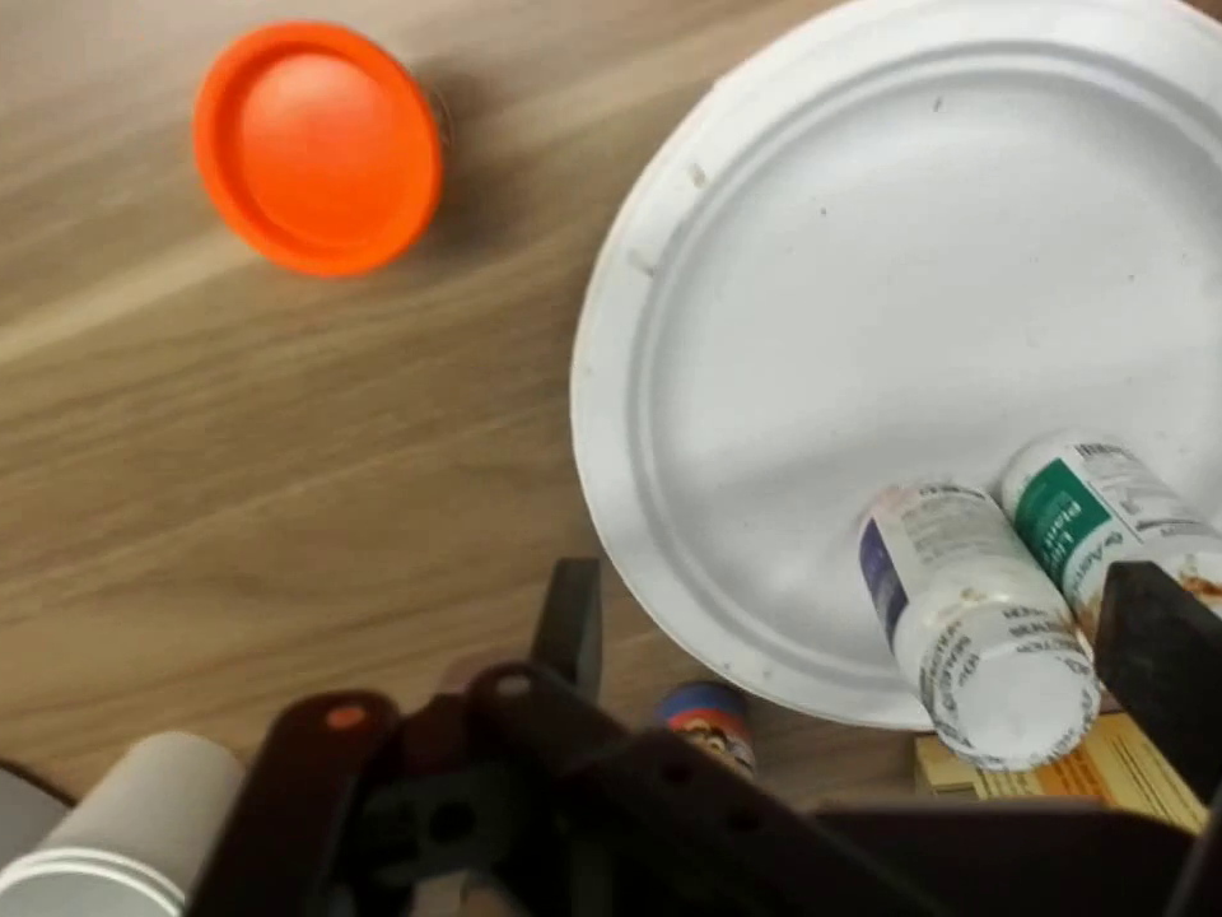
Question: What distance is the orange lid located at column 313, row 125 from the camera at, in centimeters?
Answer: 19.9

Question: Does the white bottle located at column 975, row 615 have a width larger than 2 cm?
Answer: Yes

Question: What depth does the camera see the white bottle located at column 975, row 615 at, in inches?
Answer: 9.1

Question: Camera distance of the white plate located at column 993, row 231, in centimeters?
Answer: 25.7

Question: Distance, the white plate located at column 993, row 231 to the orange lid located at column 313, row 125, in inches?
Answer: 6.9

